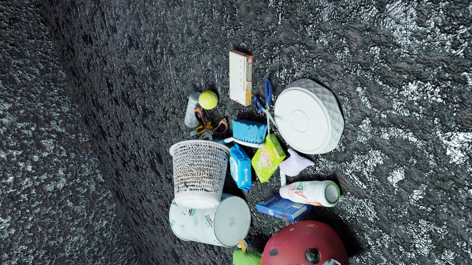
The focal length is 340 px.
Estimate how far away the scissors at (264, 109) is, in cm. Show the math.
Edges: (268, 78), (275, 126)
Real span across the line of sight ≈ 13.5 cm
Span in the image = √((275 − 268)² + (126 − 78)²) = 49 px
Depth = focal length × real span / span in the image = 340 × 13.5 / 49 = 93.7 cm
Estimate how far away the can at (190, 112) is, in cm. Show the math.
Edges: (193, 91), (191, 128)
Real span across the line of sight ≈ 13.7 cm
Span in the image = √((193 − 191)² + (128 − 91)²) = 37 px
Depth = focal length × real span / span in the image = 340 × 13.7 / 37 = 125.9 cm
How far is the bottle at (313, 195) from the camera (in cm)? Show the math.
Edges: (279, 193), (340, 193)
Real span across the line of sight ≈ 17.1 cm
Span in the image = 340 − 279 = 61 px
Depth = focal length × real span / span in the image = 340 × 17.1 / 61 = 95.3 cm
